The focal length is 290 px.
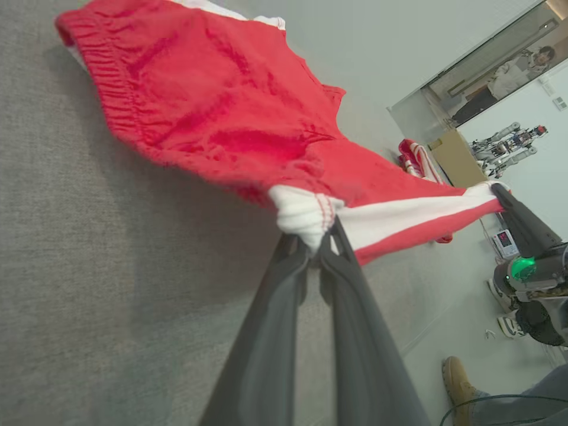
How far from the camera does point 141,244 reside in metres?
0.155

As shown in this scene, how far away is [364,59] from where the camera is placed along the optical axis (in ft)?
3.065

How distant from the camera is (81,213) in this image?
14.1 cm

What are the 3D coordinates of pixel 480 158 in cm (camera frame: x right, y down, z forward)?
(217.9, -60.0, 297.4)

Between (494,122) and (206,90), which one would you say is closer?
(206,90)

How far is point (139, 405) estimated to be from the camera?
134mm

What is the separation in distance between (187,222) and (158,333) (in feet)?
0.203

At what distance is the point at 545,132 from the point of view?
9.260 feet

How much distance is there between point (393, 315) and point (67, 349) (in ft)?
0.926

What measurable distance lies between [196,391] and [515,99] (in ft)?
14.214

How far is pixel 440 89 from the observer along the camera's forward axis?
3.895 m

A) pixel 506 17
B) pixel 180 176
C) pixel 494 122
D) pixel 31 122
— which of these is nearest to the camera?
pixel 31 122

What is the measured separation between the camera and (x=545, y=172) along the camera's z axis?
2.843 meters

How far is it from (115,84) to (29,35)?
0.053 m

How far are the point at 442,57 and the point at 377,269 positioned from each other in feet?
3.630

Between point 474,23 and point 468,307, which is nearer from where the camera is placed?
point 474,23

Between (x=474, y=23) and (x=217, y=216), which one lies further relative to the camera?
(x=474, y=23)

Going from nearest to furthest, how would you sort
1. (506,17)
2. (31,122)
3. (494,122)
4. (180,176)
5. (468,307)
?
(31,122)
(180,176)
(506,17)
(468,307)
(494,122)

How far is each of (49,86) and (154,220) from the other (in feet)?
0.290

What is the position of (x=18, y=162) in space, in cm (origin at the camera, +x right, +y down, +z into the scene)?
(-11.9, -2.3, 13.1)

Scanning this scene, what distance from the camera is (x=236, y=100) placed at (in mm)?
208

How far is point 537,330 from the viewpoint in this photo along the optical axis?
5.012 feet

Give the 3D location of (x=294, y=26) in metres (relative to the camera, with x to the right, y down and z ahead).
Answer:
(0.029, -0.505, 0.752)
